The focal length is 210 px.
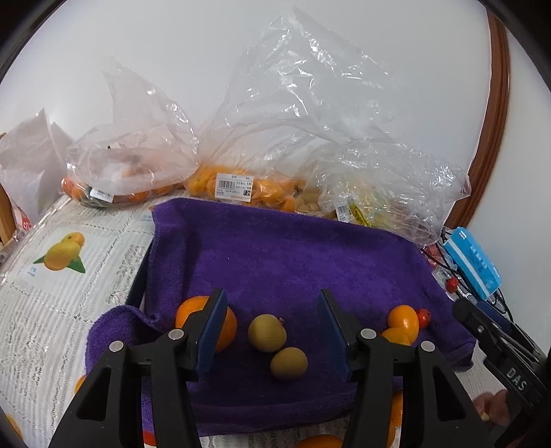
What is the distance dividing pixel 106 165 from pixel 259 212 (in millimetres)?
215

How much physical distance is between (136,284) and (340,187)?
0.861ft

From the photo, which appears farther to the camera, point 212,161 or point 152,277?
point 212,161

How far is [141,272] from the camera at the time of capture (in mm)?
138

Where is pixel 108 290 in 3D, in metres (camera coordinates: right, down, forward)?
(-0.147, 0.046, 0.145)

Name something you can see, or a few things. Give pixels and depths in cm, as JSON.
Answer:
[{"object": "purple towel", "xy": [293, 262], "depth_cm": 23.2}, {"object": "small red fruit", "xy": [424, 316], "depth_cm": 18.1}]

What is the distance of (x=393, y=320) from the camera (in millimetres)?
169

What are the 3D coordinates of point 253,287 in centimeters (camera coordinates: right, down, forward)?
(-1.7, 4.4, 19.2)

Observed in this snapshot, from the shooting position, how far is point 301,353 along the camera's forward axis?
129 millimetres

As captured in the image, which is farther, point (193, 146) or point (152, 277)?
point (193, 146)

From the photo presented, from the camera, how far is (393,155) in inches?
8.01

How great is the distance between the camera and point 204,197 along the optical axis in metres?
0.298

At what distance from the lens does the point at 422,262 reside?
244 mm

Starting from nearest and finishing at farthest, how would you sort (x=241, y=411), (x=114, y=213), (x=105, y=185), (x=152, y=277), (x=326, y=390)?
(x=241, y=411), (x=326, y=390), (x=152, y=277), (x=105, y=185), (x=114, y=213)

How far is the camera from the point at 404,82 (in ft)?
0.848

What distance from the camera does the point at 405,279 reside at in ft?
0.815

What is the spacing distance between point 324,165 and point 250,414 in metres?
0.276

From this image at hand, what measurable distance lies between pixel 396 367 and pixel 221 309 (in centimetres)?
8.7
